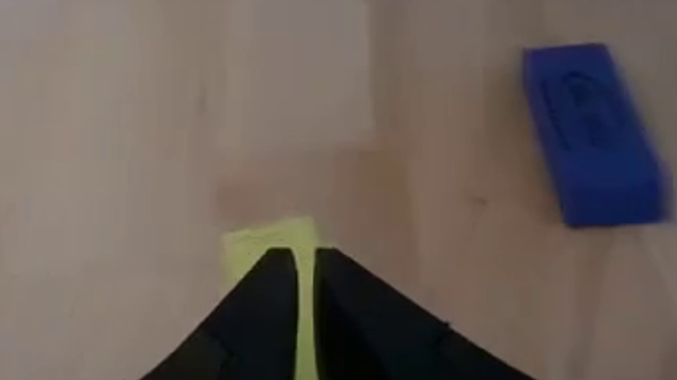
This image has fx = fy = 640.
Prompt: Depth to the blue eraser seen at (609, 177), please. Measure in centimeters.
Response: Its depth is about 13.4 cm.

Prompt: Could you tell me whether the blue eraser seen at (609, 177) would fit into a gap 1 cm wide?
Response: no

